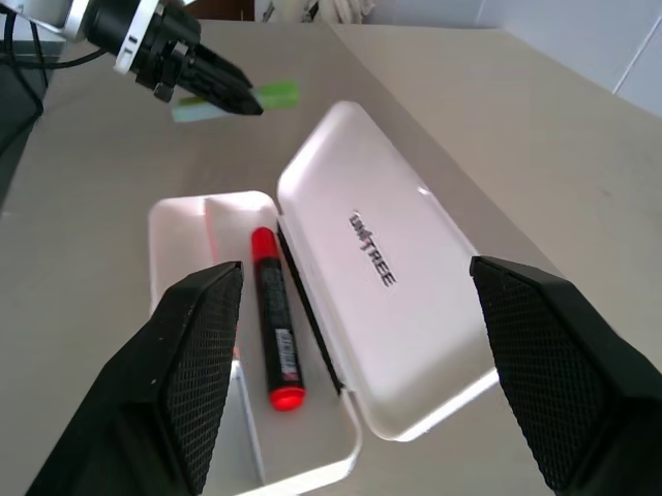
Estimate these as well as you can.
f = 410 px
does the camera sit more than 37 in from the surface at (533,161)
nope
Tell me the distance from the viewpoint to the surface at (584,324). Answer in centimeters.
7 cm
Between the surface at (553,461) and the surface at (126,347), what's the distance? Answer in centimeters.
7 cm
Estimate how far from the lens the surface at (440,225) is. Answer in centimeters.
19 cm
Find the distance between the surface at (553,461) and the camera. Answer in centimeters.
7 cm
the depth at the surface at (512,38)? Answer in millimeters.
760 mm
